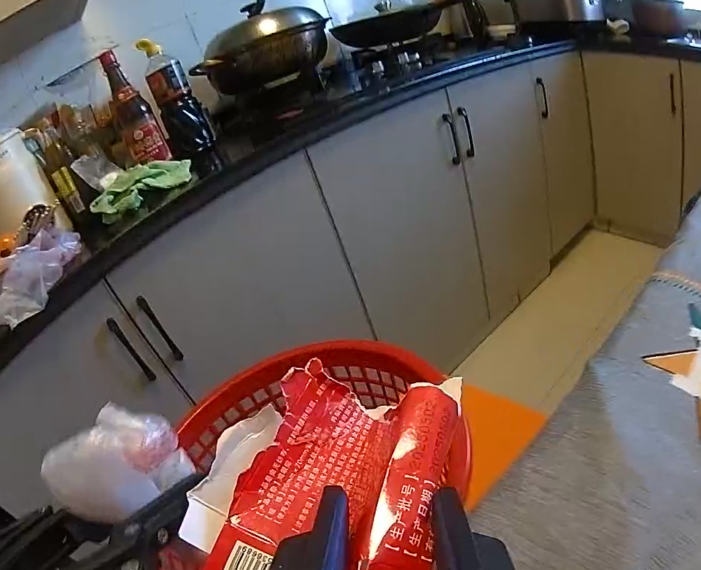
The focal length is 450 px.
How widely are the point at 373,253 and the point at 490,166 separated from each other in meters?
0.435

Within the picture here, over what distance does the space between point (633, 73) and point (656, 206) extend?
19.60 inches

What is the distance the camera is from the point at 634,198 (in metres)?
1.404

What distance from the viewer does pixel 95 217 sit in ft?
2.410

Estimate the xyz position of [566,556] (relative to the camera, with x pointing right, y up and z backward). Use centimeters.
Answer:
(8.8, -10.6, -14.1)

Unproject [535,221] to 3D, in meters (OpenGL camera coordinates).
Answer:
(0.567, 0.218, -1.310)

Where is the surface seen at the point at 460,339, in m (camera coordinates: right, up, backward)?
(0.303, -0.147, -1.201)

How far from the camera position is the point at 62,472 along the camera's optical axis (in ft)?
0.451

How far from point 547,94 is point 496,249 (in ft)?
1.737

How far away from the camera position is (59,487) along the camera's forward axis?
0.137 m

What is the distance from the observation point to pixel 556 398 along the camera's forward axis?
1.040 m

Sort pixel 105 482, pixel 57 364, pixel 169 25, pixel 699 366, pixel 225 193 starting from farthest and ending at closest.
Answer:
1. pixel 169 25
2. pixel 225 193
3. pixel 57 364
4. pixel 699 366
5. pixel 105 482

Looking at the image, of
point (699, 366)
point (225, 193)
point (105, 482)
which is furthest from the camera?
point (225, 193)

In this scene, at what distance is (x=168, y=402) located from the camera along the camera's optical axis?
0.693 metres

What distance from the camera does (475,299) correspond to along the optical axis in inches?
47.27

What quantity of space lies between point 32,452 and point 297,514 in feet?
2.184

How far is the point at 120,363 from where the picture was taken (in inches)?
24.68

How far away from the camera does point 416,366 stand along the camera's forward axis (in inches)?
9.96

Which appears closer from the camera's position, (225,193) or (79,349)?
(79,349)

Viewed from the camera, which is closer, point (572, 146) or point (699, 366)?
point (699, 366)

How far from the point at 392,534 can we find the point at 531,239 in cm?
135.0

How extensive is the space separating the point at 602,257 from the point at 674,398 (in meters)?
1.487

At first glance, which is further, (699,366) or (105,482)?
(699,366)
